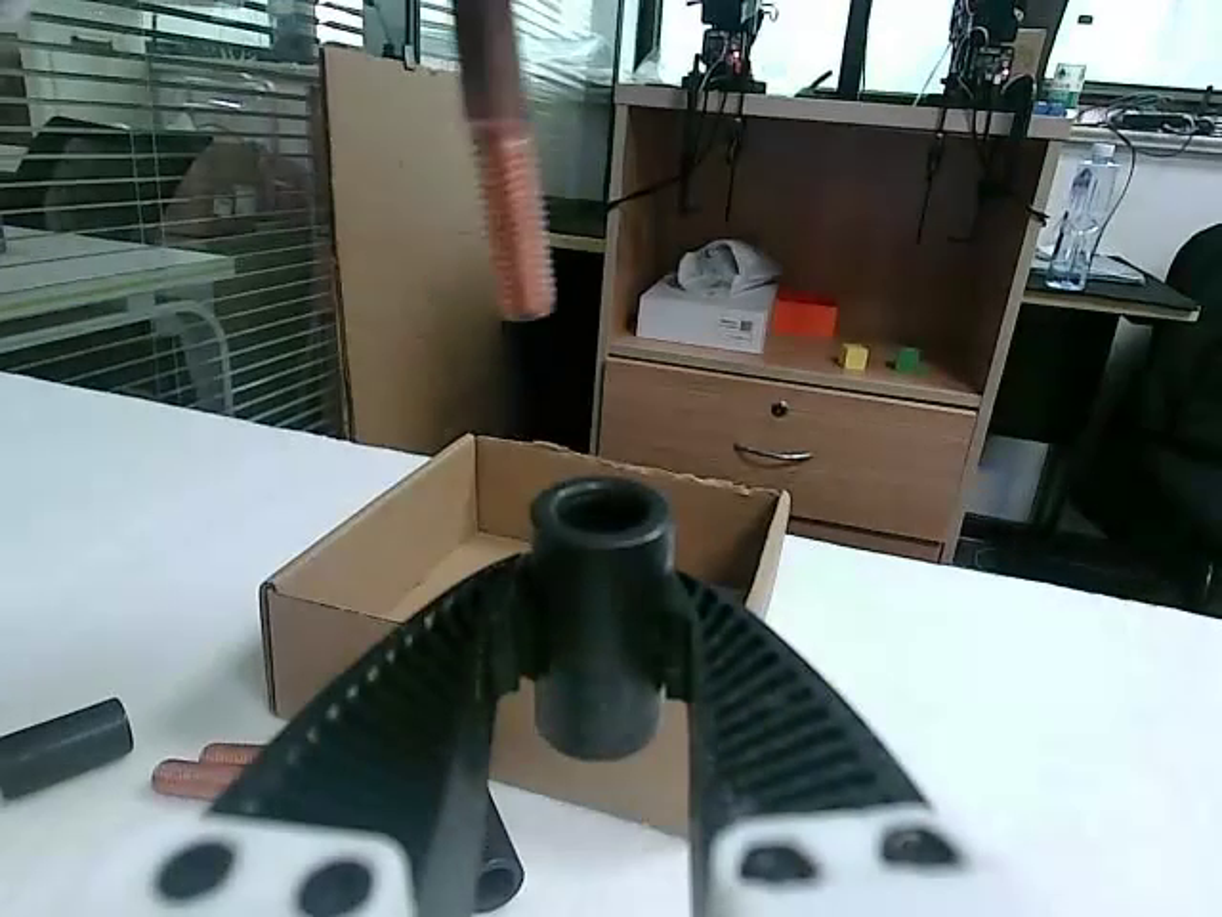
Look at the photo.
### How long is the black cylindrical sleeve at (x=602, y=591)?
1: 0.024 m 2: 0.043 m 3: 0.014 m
2

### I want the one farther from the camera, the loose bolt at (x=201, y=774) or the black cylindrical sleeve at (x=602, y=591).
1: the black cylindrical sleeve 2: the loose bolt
2

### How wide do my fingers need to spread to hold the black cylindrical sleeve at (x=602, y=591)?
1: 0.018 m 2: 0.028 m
1

